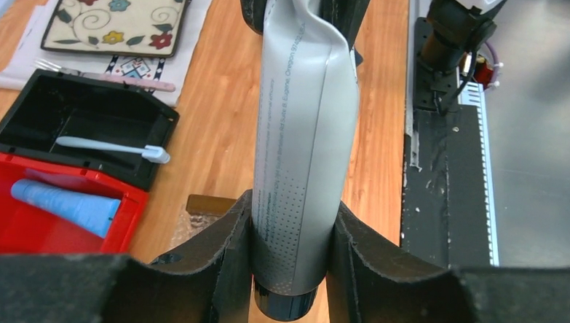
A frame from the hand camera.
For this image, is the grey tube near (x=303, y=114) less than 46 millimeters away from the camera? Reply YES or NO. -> NO
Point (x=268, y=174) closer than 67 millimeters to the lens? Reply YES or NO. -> NO
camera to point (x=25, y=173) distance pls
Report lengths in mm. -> approx. 400 millimeters
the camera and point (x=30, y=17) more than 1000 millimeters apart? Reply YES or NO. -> NO
